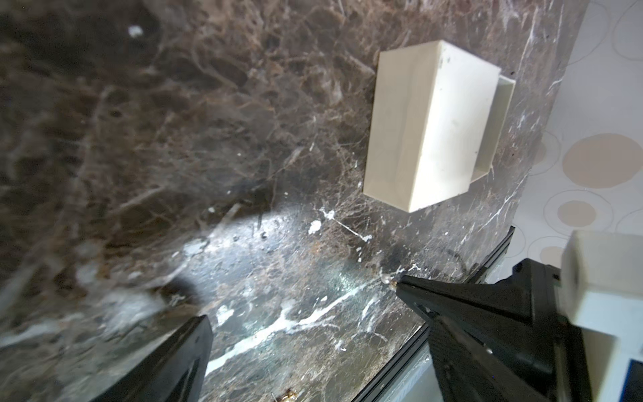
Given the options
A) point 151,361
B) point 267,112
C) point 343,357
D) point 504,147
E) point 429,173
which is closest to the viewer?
point 151,361

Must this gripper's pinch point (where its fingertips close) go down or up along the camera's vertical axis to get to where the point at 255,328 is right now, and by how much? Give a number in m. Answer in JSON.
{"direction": "down", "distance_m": 0.018}

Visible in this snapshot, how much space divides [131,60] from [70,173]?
3.6cm

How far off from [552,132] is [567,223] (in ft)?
0.669

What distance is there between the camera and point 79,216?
6.9cm

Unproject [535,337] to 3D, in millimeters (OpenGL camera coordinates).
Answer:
(130, -76, -134)

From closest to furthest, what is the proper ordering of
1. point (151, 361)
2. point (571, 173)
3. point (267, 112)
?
point (151, 361)
point (267, 112)
point (571, 173)

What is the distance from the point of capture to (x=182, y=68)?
2.94 inches

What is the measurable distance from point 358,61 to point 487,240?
0.467 metres

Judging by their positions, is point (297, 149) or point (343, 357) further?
point (343, 357)

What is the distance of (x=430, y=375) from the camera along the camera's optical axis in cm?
43.8

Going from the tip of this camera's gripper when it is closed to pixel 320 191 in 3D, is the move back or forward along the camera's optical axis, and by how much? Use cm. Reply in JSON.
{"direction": "forward", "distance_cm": 3.4}

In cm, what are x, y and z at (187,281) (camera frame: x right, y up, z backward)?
(-5.6, -3.2, -9.6)

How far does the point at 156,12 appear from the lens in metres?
0.067

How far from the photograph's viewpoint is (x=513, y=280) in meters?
0.170

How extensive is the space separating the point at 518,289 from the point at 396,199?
0.365ft

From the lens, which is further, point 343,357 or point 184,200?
point 343,357

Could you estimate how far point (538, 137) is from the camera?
459 millimetres

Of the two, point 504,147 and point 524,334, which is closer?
point 524,334

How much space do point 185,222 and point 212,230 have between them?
1.2 centimetres

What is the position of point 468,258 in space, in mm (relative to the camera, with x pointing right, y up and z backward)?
(260, -93, -387)

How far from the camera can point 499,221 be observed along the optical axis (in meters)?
0.455

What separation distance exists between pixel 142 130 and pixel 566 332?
238mm

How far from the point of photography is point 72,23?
0.191 ft

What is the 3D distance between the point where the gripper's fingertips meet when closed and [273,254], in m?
0.042

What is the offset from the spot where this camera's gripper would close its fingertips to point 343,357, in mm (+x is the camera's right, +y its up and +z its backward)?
(23, -83, -109)

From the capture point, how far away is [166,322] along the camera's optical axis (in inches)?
3.76
